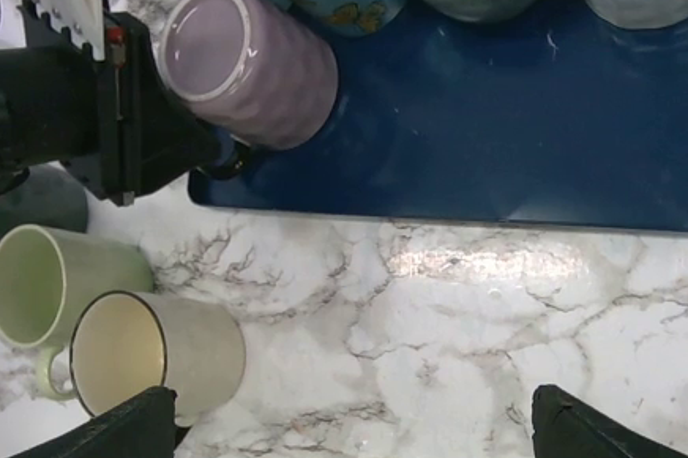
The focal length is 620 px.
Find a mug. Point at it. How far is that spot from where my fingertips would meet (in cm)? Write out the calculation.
Where the fingertips would meet: pixel (351, 403), depth: about 14.9 cm
Mug: pixel (248, 62), depth: about 36.0 cm
Ahead = object depth - fingertip depth = 36.0 - 14.9 = 21.1 cm
Right of the fingertips: about -6.9 cm
Down from the fingertips: about -17.0 cm
Distance = sqrt(ahead^2 + right^2 + down^2) = sqrt(21.1^2 + (-6.9)^2 + (-17.0)^2) = 28.0 cm
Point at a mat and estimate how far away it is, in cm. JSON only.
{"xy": [530, 128], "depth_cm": 37.2}
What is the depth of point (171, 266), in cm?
49.6
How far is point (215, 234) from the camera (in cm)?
47.7
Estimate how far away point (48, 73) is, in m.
0.302
